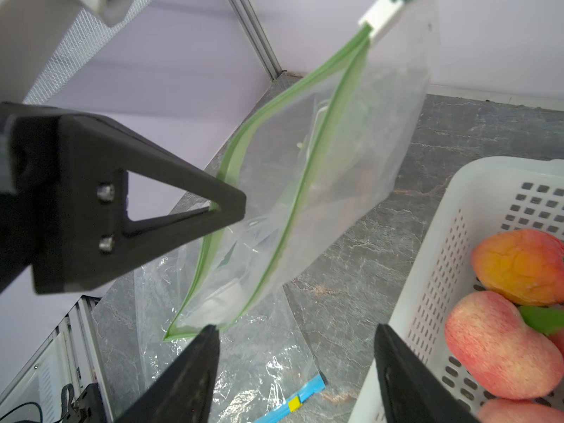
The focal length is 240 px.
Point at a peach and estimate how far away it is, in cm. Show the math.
Location: (510, 357)
Opposite edges: (474, 377), (526, 325)
Span in pixels = sqrt((526 - 474)^2 + (377 - 325)^2) = 74 px
Actual span ≈ 5.7 cm
Depth = focal length * actual span / span in pixels = 240 * 5.7 / 74 = 18.5 cm
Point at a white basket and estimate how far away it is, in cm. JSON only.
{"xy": [562, 197], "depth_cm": 20.3}
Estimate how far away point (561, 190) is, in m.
0.202
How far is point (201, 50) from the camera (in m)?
0.551
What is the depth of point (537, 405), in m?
0.174
